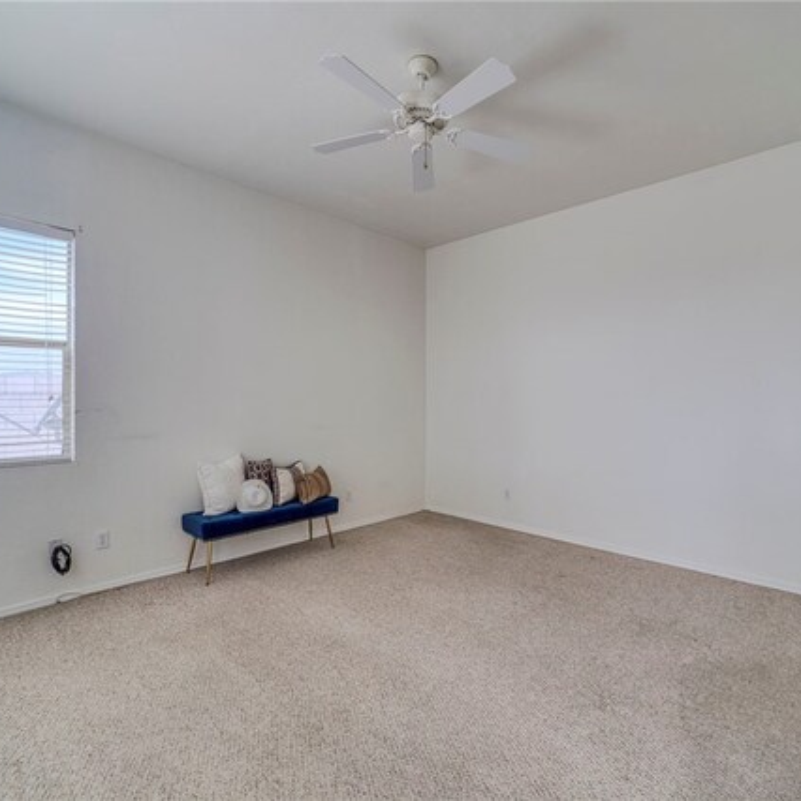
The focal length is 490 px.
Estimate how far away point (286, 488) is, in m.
3.906
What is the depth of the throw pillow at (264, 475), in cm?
385.4
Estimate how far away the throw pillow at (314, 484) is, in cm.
410.5
